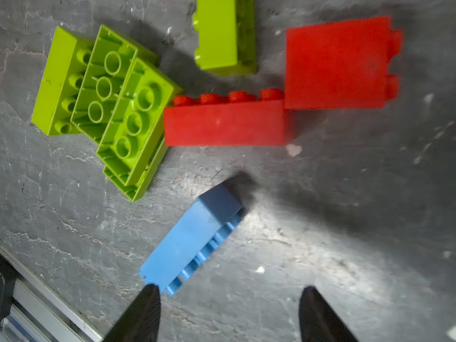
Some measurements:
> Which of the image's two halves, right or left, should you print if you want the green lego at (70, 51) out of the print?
right
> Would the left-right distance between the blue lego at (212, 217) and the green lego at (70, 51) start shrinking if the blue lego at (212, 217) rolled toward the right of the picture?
no
